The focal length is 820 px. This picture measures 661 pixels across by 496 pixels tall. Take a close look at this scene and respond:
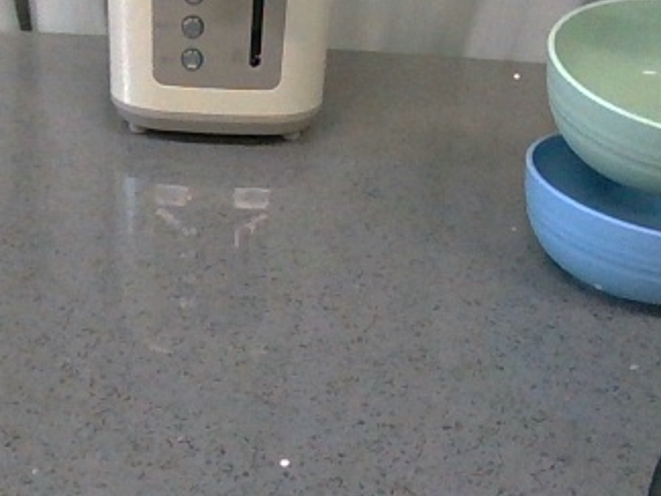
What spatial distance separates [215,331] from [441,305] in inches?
4.57

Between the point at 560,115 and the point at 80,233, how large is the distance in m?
0.263

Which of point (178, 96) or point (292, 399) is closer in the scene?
point (292, 399)

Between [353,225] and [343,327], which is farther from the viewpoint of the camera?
[353,225]

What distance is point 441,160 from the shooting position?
583 mm

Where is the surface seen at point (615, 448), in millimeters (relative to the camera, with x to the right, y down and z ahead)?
(113, 81, 338)

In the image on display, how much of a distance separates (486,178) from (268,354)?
0.825 ft

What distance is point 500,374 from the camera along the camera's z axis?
37.2 centimetres

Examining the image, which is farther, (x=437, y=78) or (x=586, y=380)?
(x=437, y=78)

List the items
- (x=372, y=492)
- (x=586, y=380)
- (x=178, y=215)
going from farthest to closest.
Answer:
(x=178, y=215)
(x=586, y=380)
(x=372, y=492)

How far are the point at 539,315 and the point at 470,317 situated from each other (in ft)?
0.117

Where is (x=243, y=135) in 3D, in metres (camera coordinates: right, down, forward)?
(-0.063, -0.080, 0.588)

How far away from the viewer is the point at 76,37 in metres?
0.768

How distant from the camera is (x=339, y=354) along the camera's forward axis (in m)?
0.373

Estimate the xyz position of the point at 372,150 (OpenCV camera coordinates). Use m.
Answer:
(0.028, -0.068, 0.587)

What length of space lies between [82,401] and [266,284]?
0.125 meters

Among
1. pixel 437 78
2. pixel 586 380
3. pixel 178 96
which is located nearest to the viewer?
pixel 586 380

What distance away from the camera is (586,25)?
1.533ft

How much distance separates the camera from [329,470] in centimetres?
30.6

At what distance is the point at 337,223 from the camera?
1.591 feet

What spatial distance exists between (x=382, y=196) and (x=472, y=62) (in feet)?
1.108

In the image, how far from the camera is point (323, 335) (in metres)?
0.385

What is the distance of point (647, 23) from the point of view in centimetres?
47.6
